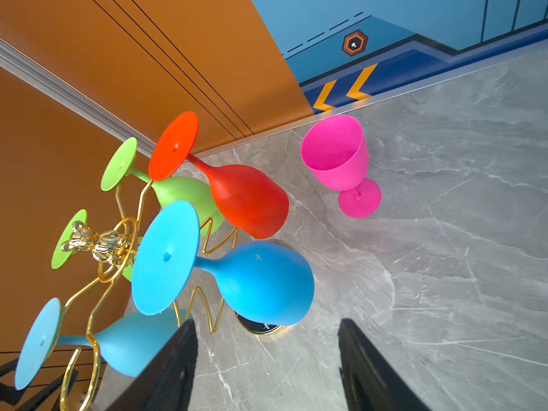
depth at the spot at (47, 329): 9.2in.
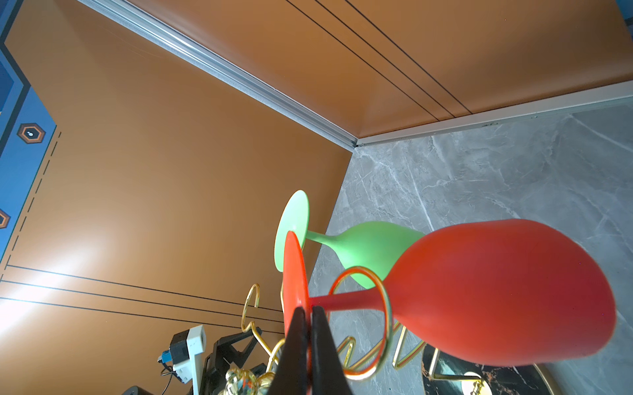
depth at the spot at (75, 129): 21.3in.
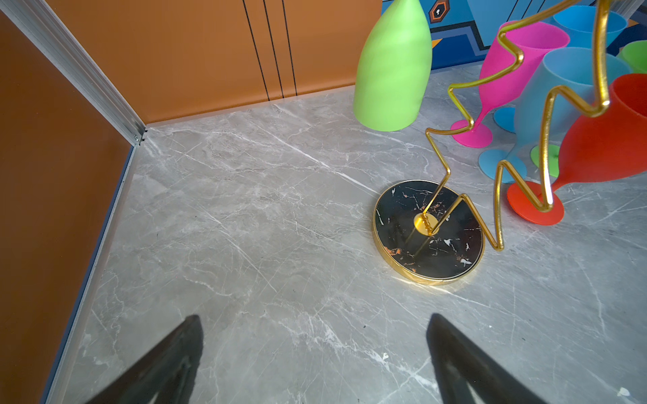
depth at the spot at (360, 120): 11.1in.
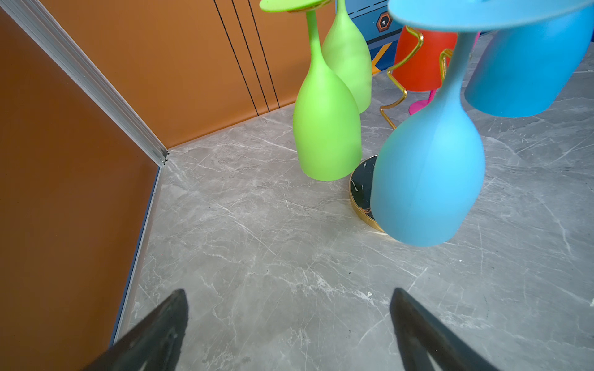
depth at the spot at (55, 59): 17.4in.
